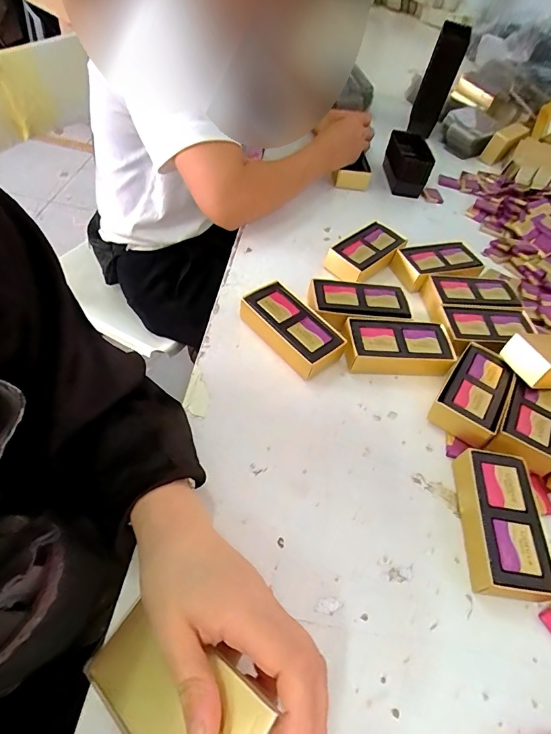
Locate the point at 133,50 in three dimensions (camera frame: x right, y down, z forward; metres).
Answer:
(-0.182, -0.405, 0.527)

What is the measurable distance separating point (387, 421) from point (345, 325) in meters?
0.112

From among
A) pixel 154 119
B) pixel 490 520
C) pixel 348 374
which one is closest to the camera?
pixel 490 520

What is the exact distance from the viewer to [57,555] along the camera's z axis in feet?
1.135

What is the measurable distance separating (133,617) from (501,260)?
667mm

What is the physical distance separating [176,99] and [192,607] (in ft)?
1.859

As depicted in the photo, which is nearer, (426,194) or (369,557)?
(369,557)

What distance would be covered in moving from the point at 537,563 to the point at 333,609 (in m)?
0.162

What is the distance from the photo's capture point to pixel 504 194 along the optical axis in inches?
29.60

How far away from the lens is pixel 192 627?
0.215 m

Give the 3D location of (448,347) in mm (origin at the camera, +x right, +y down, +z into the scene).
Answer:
(191, -21, 454)

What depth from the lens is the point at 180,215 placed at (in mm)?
705

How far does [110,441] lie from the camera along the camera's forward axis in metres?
0.308

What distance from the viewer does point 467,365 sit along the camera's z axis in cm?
44.9

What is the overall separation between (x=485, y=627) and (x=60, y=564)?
344 millimetres

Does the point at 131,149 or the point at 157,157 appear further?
the point at 131,149

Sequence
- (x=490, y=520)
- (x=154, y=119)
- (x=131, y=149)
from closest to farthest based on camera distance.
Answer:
(x=490, y=520) → (x=154, y=119) → (x=131, y=149)

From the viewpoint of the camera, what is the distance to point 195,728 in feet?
0.613

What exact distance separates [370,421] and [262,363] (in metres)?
0.129

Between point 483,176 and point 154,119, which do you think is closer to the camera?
point 154,119

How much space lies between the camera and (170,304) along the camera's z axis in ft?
2.607

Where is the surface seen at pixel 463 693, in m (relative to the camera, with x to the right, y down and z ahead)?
(0.131, 0.227, 0.287)

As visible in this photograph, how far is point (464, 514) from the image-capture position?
0.365 meters
